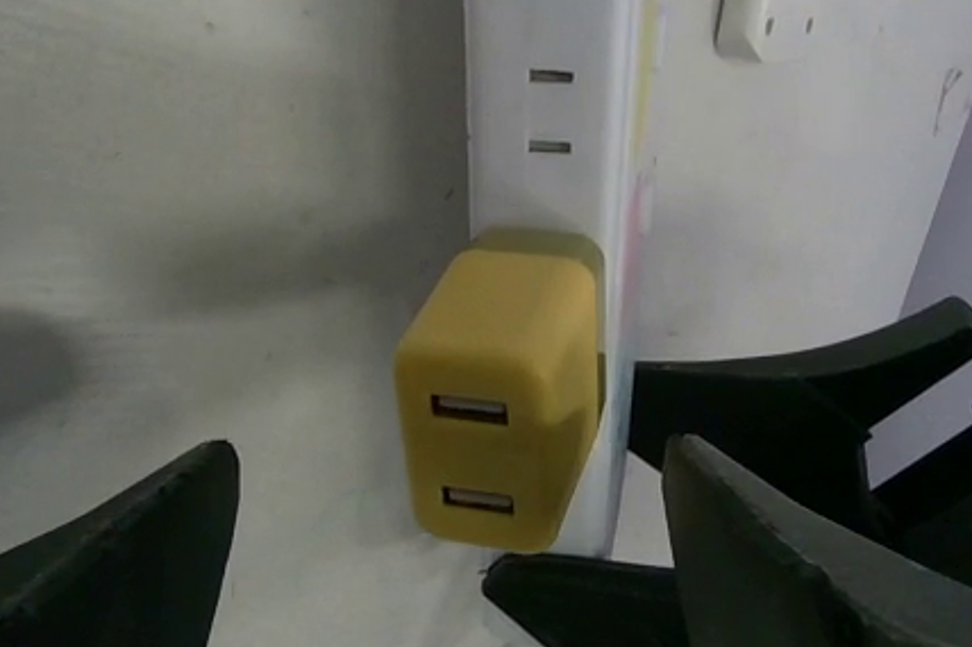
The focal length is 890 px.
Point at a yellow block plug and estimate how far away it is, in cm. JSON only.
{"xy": [498, 359], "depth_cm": 13.4}
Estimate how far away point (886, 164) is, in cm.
51.3
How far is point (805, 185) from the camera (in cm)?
41.3
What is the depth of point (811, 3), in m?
0.314
